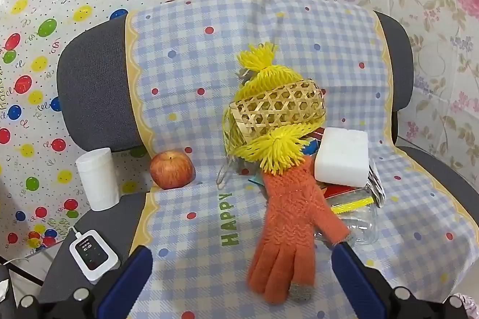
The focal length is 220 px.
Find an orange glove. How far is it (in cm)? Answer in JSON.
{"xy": [288, 231], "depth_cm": 25.5}
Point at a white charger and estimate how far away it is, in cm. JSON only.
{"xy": [94, 255], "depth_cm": 26.3}
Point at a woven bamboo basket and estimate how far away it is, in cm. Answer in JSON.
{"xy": [279, 110], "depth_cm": 30.1}
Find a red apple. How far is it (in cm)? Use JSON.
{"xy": [172, 169], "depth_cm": 38.5}
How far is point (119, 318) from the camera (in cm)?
6.5
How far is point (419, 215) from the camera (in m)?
0.28
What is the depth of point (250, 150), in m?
0.30
